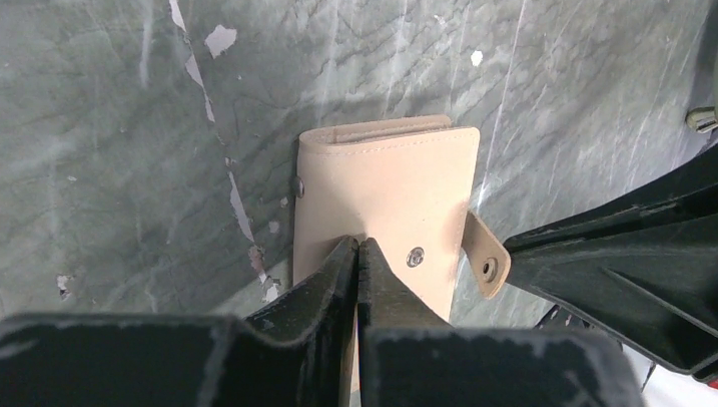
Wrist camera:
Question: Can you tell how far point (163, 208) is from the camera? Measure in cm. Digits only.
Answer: 12.0

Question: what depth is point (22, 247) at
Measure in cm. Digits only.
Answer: 10.2

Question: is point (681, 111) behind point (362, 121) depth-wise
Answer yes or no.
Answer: yes

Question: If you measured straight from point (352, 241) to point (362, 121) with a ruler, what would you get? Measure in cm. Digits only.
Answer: 4.4

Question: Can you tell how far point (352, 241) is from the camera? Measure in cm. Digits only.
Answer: 13.9

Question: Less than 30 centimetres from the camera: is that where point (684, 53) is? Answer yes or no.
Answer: no

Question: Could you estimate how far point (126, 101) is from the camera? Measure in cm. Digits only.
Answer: 10.6

